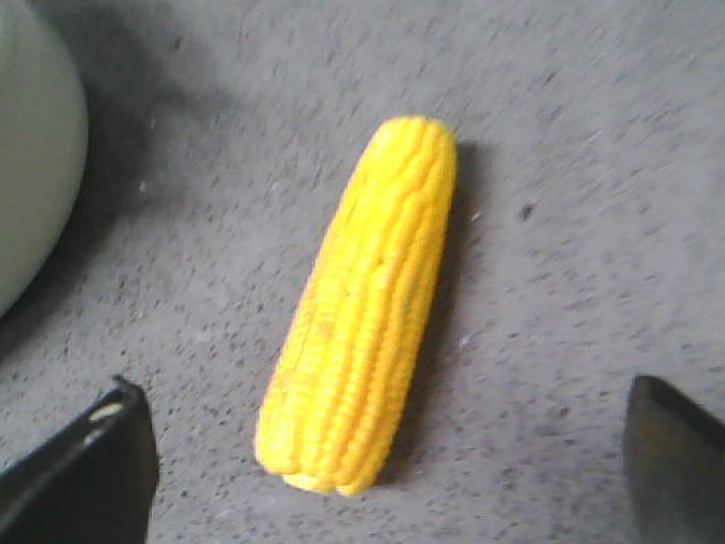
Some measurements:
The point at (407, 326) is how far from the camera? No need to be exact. 11 in
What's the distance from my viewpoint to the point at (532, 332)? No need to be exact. 12 in
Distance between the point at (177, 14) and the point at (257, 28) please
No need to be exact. 2 in
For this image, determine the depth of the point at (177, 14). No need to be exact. 16 in
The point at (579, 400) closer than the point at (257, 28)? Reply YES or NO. YES
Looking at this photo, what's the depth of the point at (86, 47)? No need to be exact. 17 in
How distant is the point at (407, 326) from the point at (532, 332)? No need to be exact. 2 in
